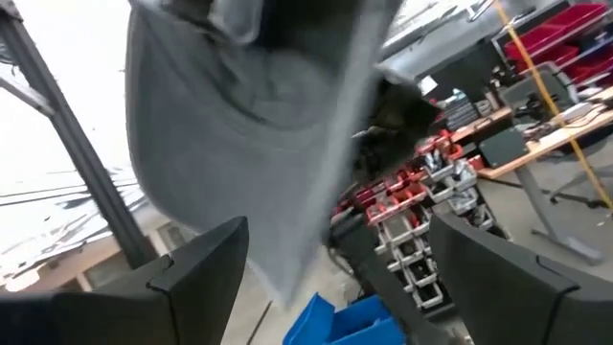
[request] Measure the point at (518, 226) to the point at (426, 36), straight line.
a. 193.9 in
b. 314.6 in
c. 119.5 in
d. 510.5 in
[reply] c
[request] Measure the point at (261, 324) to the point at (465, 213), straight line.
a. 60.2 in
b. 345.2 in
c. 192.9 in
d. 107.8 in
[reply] d
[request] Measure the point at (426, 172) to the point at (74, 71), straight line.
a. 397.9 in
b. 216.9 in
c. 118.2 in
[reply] c
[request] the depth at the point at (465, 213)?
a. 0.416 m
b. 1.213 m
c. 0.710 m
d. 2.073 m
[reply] d
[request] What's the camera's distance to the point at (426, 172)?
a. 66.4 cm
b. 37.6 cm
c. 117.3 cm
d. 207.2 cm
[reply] d
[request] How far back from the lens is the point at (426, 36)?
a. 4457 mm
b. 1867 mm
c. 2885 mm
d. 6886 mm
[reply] a
